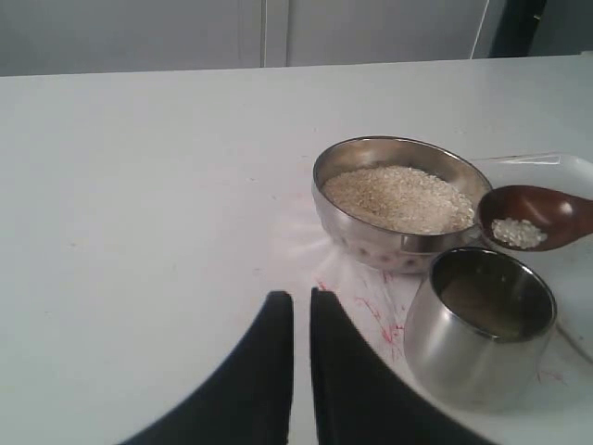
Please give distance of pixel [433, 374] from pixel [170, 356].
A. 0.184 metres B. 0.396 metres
A.
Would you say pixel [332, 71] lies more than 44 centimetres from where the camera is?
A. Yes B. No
A.
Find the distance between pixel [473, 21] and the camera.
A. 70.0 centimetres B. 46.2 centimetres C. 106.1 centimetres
C.
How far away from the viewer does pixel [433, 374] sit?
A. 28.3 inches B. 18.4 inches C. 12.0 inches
C.
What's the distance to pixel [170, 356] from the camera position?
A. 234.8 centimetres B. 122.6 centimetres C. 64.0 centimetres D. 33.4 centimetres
D.
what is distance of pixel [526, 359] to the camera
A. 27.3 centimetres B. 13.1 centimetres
A.
